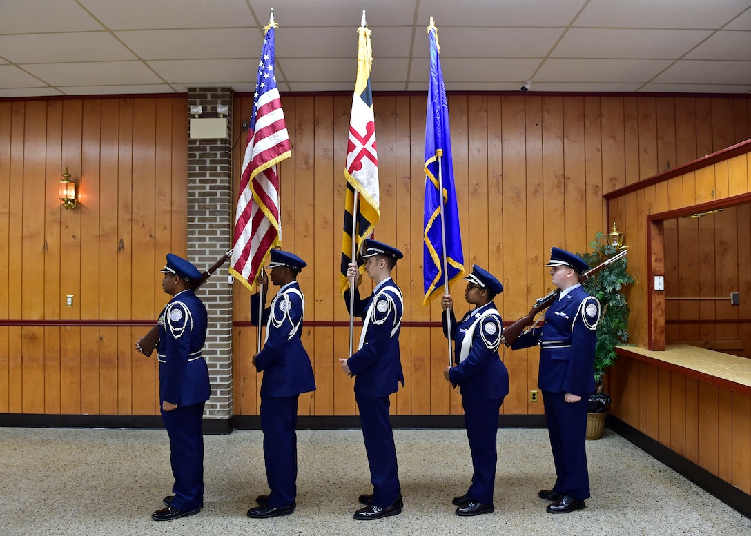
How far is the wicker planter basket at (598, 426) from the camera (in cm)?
432.4
